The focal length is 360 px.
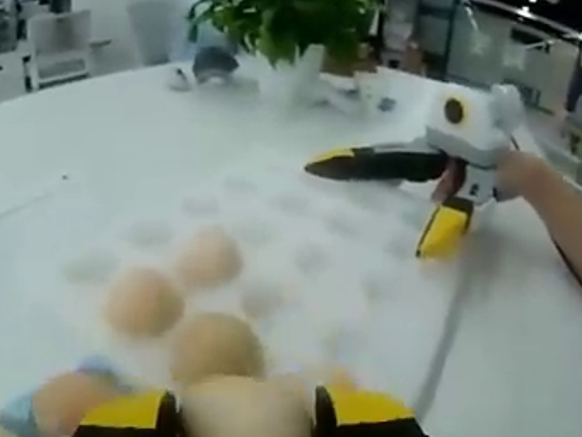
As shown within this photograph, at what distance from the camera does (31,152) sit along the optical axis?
407 millimetres

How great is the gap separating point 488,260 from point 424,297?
142 mm

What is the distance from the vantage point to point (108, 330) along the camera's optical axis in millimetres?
160

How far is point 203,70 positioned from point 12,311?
761mm

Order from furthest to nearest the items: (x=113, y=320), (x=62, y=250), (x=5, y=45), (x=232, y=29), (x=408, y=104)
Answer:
(x=5, y=45)
(x=408, y=104)
(x=232, y=29)
(x=62, y=250)
(x=113, y=320)

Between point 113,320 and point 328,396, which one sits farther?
point 113,320

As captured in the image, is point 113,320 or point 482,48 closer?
point 113,320

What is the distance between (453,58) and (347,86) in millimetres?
5671

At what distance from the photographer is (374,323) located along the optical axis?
0.196 meters

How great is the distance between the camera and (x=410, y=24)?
5.122 m

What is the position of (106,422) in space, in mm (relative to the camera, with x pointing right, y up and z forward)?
(-47, -55, 75)

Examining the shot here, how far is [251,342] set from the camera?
0.156 metres

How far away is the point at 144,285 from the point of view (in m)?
0.170

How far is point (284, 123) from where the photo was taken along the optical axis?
0.591m

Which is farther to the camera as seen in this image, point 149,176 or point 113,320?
point 149,176

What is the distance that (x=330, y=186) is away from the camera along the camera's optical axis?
336mm

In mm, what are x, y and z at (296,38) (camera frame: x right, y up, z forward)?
(18, 332, 611)

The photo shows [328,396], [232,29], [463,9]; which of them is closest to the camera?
[328,396]

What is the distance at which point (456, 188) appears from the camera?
0.318m

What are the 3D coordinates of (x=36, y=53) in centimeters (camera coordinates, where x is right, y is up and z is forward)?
(-177.3, 121.6, 191.9)

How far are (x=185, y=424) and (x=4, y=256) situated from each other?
24.6 centimetres

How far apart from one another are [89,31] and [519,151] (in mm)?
2946

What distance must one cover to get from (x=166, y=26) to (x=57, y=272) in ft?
5.541
